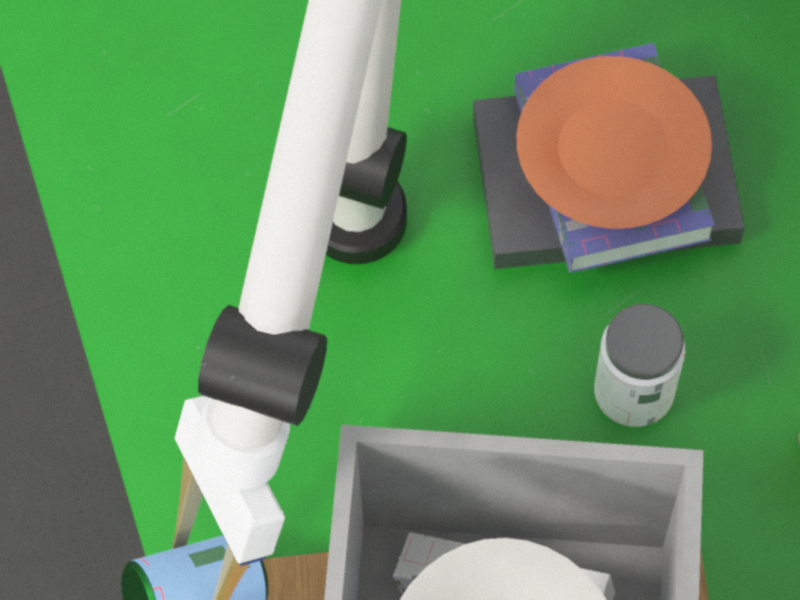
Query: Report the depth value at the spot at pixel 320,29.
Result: 184 centimeters
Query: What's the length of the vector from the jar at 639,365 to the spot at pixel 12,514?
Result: 132 centimeters
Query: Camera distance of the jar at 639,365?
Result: 209 centimeters
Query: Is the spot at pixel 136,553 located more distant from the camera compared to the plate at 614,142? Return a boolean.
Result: true
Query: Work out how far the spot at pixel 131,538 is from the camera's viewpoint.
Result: 316 centimeters
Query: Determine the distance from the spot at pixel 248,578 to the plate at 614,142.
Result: 55 centimeters
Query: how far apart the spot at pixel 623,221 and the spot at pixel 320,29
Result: 47 centimeters
